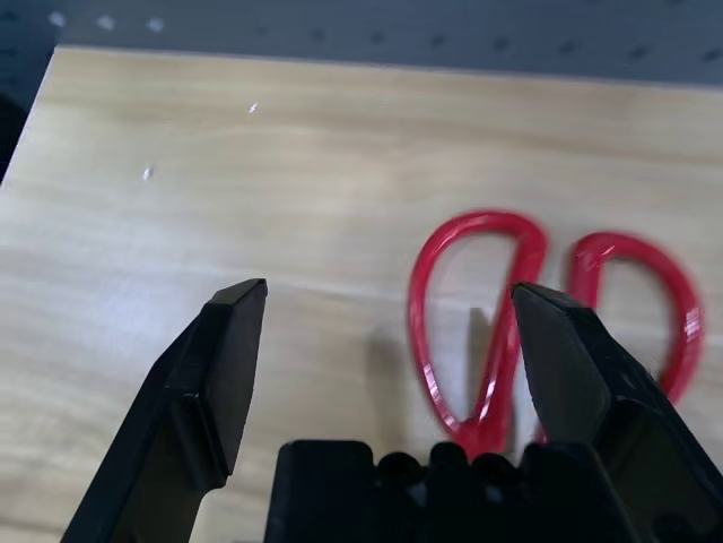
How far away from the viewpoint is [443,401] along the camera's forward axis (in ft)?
0.49

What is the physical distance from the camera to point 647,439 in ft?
0.25

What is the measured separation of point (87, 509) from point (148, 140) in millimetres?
174

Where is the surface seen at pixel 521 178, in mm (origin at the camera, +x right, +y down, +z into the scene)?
(62, -36, 171)

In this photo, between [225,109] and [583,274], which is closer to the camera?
[583,274]

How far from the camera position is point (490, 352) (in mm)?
155

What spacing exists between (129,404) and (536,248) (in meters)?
0.16

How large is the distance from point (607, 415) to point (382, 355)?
0.09 meters

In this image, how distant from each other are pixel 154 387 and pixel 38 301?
0.14 metres

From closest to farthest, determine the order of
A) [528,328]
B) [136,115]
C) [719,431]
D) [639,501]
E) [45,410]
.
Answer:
[639,501] < [528,328] < [719,431] < [45,410] < [136,115]

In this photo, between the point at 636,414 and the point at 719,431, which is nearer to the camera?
the point at 636,414

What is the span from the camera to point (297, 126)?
0.622 feet

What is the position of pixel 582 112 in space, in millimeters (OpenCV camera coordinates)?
(88, -63, 175)

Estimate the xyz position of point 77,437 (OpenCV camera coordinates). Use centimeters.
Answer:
(-10.4, 6.1, 16.4)

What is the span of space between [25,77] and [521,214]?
271 mm

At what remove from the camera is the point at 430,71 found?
0.19 metres

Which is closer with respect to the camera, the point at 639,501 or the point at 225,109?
the point at 639,501

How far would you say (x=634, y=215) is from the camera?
16.2 centimetres

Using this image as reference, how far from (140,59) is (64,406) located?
0.16m

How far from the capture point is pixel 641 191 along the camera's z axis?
0.539 ft

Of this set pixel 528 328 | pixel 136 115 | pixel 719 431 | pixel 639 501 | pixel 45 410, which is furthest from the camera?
pixel 136 115

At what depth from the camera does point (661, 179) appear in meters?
0.17

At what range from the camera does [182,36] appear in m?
0.19
